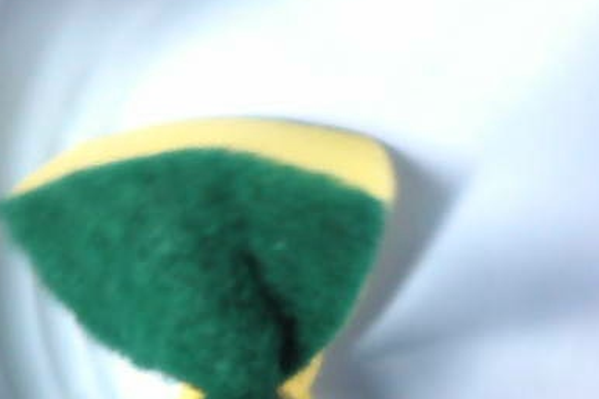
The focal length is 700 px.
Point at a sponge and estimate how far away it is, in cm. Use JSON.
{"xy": [210, 244], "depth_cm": 13.5}
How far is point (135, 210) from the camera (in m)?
0.149
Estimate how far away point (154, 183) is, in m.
0.150
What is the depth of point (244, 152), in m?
0.157
